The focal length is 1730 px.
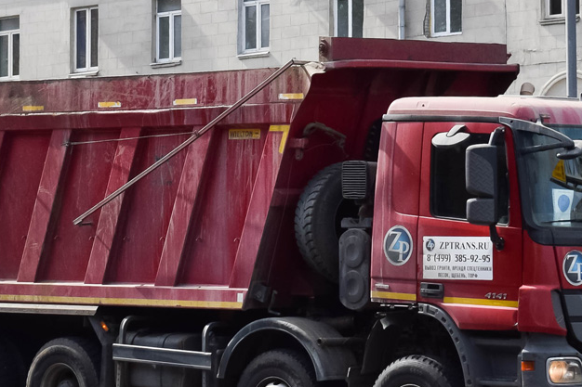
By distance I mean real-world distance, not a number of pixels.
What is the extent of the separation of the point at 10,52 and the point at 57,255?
29474 millimetres

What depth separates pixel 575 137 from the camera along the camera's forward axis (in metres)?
11.8

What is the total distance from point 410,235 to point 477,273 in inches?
24.8

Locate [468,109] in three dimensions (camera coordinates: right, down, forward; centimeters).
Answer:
(122, -58, 1187)

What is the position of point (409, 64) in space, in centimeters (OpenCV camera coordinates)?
(88, -96, 1284)

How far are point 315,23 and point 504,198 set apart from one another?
2563cm

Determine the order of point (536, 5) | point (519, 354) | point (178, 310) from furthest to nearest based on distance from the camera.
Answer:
point (536, 5) → point (178, 310) → point (519, 354)

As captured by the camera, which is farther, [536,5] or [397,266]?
[536,5]

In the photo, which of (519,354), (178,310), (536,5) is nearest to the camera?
(519,354)

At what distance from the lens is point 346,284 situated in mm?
12349

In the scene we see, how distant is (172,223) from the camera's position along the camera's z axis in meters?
13.5

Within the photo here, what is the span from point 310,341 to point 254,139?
5.39 ft

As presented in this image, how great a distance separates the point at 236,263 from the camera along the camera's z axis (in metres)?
12.9

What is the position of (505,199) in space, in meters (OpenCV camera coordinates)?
(1.42, 0.04, 11.48)

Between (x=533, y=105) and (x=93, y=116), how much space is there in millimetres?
3977

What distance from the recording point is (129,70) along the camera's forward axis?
40286mm

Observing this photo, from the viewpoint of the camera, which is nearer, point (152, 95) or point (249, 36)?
point (152, 95)

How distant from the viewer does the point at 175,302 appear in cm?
1335

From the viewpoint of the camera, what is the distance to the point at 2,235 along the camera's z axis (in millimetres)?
14722

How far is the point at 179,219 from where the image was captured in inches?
529

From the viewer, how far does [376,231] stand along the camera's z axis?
40.0 feet

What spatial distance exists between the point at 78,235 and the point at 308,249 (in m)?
2.45
